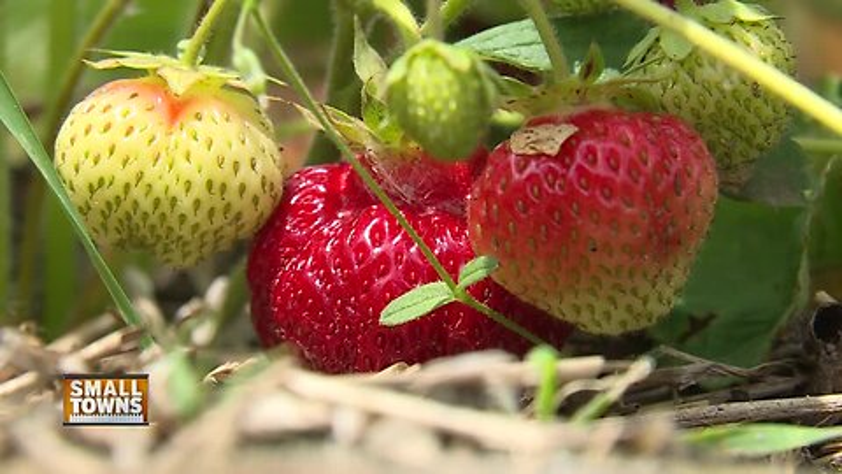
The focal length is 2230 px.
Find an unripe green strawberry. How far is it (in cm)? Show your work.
Pixel: (595, 215)
Edge pixels: (470, 237), (716, 192)
Size in pixels = sqrt((716 - 470)^2 + (237 - 192)^2) = 250 px
Real size ≈ 3.0 cm
Distance from the camera = focal length * real size / size in pixels = 2230 * 3.0 / 250 = 26.8 cm
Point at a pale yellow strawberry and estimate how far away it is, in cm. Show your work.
Pixel: (171, 167)
Edge pixels: (57, 150), (281, 183)
Size in pixels = sqrt((281 - 57)^2 + (183 - 150)^2) = 226 px
Real size ≈ 2.8 cm
Distance from the camera = focal length * real size / size in pixels = 2230 * 2.8 / 226 = 27.6 cm
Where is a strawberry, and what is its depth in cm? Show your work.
Pixel: (363, 272)
Edge pixels: (255, 241), (560, 343)
Size in pixels = sqrt((560 - 255)^2 + (343 - 241)^2) = 322 px
Real size ≈ 4.1 cm
Distance from the camera = focal length * real size / size in pixels = 2230 * 4.1 / 322 = 28.4 cm
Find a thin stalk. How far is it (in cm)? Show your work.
Pixel: (376, 188)
Edge pixels: (253, 13), (534, 343)
Size in pixels = sqrt((534 - 253)^2 + (343 - 13)^2) = 433 px
Real size ≈ 4.8 cm
Distance from the camera = focal length * real size / size in pixels = 2230 * 4.8 / 433 = 24.7 cm
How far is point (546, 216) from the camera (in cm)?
26.2
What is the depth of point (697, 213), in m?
0.266
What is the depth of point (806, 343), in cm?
29.6
